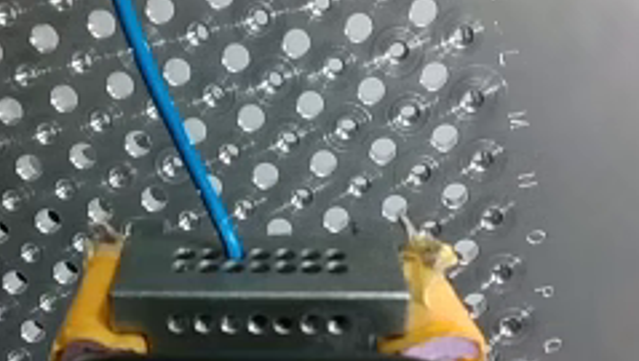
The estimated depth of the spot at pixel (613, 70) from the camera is 26.3 centimetres.
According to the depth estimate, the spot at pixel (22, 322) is 29.2 centimetres from the camera.
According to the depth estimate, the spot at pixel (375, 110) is 26.6 centimetres from the camera.
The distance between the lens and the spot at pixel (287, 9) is 25.9 centimetres.
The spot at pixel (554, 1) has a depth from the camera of 25.9 centimetres.
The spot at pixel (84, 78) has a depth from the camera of 26.7 centimetres.
